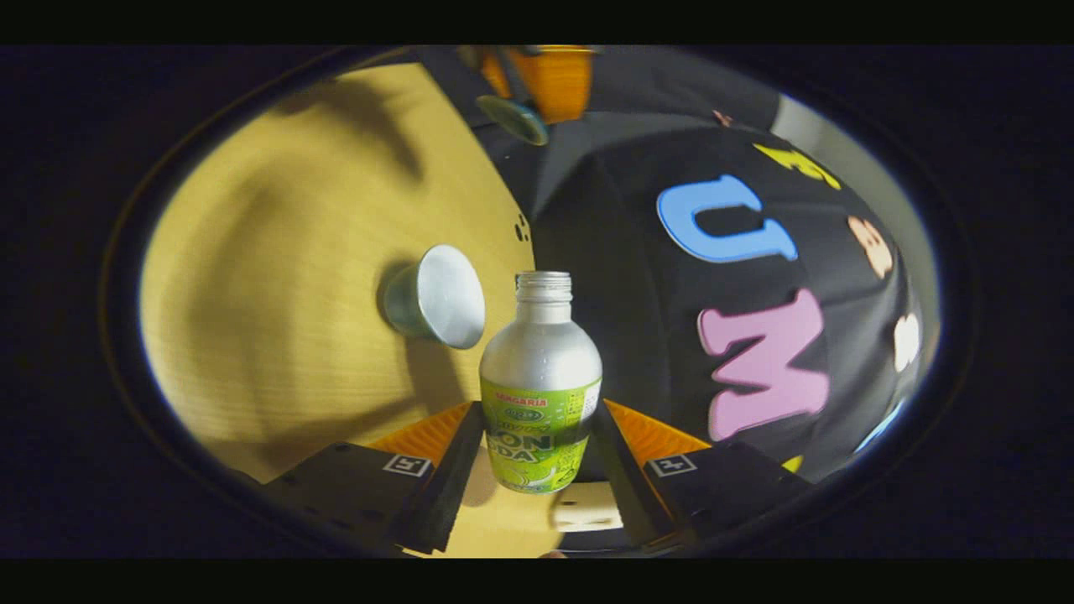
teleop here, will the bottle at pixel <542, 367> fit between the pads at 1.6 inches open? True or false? False
